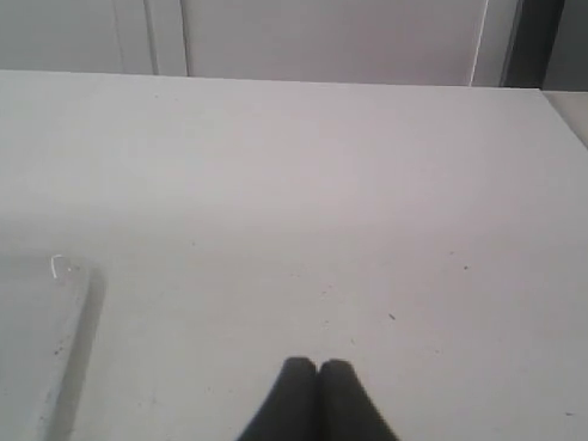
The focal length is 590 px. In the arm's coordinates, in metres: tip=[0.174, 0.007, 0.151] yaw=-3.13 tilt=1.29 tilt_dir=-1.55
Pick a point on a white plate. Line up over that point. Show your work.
White plate: at (6, 308)
Going straight down, the gripper lands: below the picture
Error right in the picture ≈ -0.192 m
Error up in the picture ≈ 0.195 m
Picture right, in the arm's axes = (cos(yaw), sin(yaw)) = (cos(-3.13), sin(-3.13)) = (-1.000, -0.012)
Picture up, in the arm's axes = (-sin(yaw), cos(yaw)) = (0.012, -1.000)
Move = error right * picture right + error up * picture up = -0.192 * (-1.000, -0.012) + 0.195 * (0.012, -1.000) = (0.194, -0.193) m
Goal = tip + move = (0.174, 0.007) + (0.194, -0.193) = (0.368, -0.186) m
Length of the move = sqrt(0.194^2 + (-0.193)^2) = 0.274 m
Lined up already (within 0.02 m)? 0.274 >= 0.02, so no
